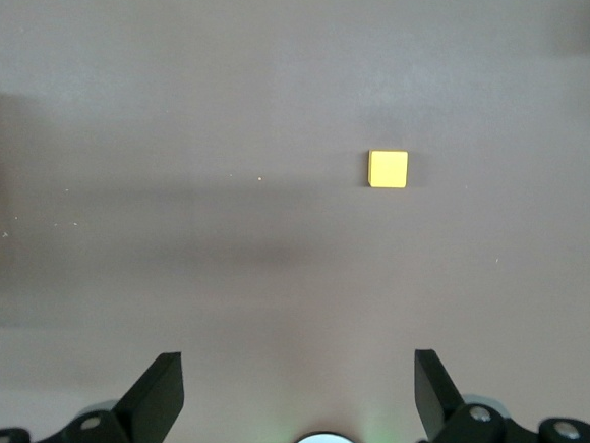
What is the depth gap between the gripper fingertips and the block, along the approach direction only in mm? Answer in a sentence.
I'd say 395 mm.

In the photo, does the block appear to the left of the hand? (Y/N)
N

